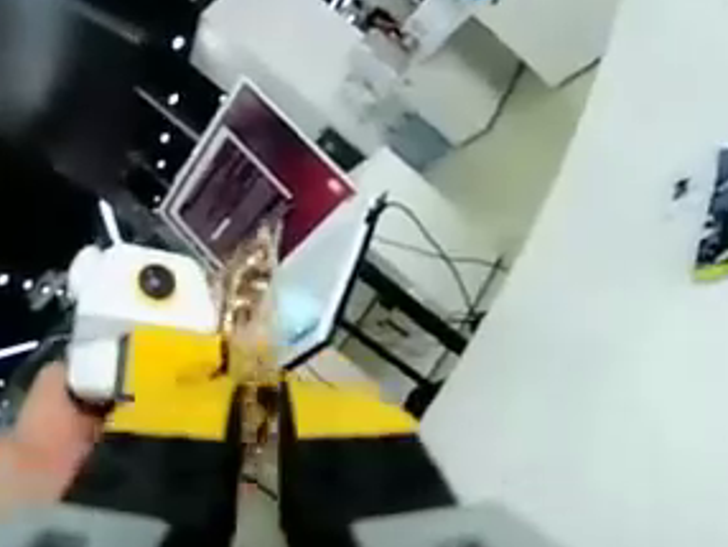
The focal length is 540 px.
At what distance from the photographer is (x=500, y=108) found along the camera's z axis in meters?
3.896

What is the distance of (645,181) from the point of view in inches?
22.48

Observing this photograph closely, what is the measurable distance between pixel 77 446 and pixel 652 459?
14.73 inches

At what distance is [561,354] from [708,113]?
12.15 inches

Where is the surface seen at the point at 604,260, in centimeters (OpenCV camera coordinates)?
(27.4, -0.1, 56.7)

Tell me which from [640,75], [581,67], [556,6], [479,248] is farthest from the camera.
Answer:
[581,67]

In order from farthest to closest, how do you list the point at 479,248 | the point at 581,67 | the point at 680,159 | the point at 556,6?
the point at 581,67 → the point at 556,6 → the point at 479,248 → the point at 680,159

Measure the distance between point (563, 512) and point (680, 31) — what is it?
2.180 feet

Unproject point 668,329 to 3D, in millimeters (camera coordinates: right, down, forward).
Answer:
(261, 63, 405)

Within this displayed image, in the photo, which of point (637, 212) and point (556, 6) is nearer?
point (637, 212)

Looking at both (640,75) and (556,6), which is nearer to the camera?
(640,75)

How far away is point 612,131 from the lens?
729mm

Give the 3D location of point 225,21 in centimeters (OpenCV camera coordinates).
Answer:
(-95.0, -176.7, 336.5)

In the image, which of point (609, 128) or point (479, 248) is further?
point (479, 248)

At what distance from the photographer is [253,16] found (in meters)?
3.407

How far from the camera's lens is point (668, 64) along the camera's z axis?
2.111 ft

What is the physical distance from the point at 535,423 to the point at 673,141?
351 mm

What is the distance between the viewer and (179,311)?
0.280m

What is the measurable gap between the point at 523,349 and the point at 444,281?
1.621 meters

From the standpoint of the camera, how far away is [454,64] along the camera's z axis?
11.910ft

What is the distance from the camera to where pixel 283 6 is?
345.8 cm

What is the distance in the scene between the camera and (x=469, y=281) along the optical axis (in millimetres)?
2268

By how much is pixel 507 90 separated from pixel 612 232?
11.962ft
